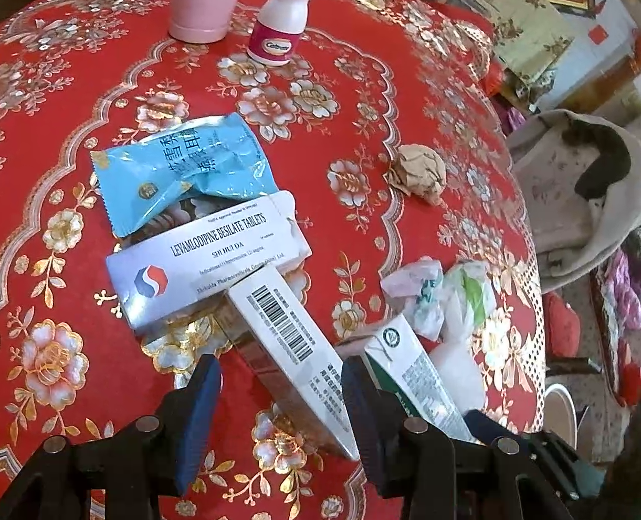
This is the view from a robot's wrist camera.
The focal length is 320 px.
Estimate the distance between the camera and point (422, 294).
1. 0.428 metres
2. 0.218 metres
3. 0.305 metres
Answer: 2
Point (105, 435) from point (377, 316), distance?
1. 0.191 metres
2. 0.105 metres
Answer: 1
So how far away from us is point (292, 308) in this picture?
1. 0.146 metres
2. 0.240 metres
3. 0.394 metres
4. 0.647 metres
Answer: 1
Distance of point (105, 435) from the lens?
1. 0.065 metres
2. 0.124 metres
Answer: 2
So how far away from us is point (160, 435) in this picture?
1. 0.066 metres
2. 0.153 metres
3. 0.101 metres
4. 0.043 metres
Answer: 1
What's the camera depth reading for point (464, 172)?
1. 0.368 metres
2. 0.239 metres
Answer: 1
how far apart point (292, 308) and point (465, 109)
1. 0.506 metres
2. 1.050 metres
Answer: 1
